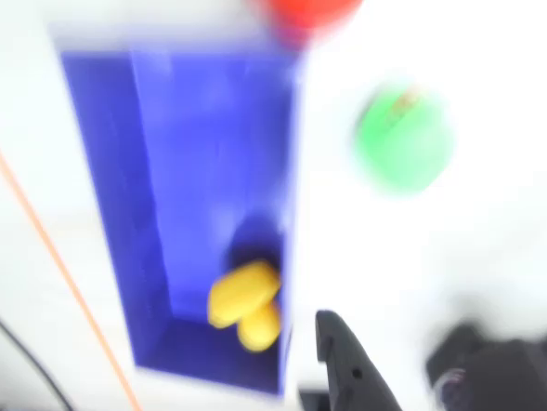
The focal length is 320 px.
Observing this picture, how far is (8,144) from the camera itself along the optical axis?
0.926 ft

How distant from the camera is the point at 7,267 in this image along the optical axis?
0.326 meters

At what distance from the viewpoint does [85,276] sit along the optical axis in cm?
31.2

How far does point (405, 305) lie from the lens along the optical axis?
0.260 metres

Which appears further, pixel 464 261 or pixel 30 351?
pixel 30 351

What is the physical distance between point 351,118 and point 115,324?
1.041ft

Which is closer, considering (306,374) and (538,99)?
(538,99)

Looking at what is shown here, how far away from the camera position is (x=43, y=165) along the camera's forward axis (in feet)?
0.922

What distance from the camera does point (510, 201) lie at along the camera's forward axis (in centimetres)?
22.1

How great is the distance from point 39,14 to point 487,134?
340 millimetres

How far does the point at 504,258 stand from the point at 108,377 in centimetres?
47.2

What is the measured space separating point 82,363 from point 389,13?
1.667 ft

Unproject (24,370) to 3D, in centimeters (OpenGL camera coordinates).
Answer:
(-36.9, -24.4, -44.5)

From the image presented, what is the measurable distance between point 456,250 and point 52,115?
33.8cm

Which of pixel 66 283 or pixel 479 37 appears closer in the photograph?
pixel 479 37

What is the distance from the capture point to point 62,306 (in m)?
0.344

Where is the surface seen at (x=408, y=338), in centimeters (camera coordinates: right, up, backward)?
(11.1, -11.0, -26.9)

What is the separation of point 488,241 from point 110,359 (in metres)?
0.434

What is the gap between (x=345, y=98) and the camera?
22.2 cm

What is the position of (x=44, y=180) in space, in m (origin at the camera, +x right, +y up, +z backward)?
(-0.209, 0.022, -0.285)

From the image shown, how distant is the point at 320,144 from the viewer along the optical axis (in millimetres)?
235
